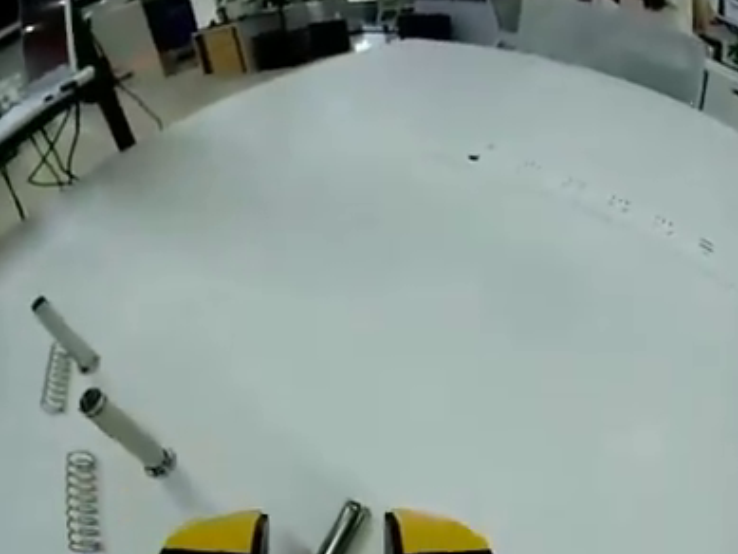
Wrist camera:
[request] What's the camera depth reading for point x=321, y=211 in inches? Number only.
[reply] 11.8
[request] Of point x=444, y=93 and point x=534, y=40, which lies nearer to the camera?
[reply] point x=444, y=93
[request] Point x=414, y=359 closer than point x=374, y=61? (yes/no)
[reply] Yes
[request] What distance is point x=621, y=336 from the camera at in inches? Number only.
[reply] 7.4
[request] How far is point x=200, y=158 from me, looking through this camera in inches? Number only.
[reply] 16.8
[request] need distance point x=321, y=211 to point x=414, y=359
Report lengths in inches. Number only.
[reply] 5.9
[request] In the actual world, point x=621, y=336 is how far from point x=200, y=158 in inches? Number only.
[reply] 17.3
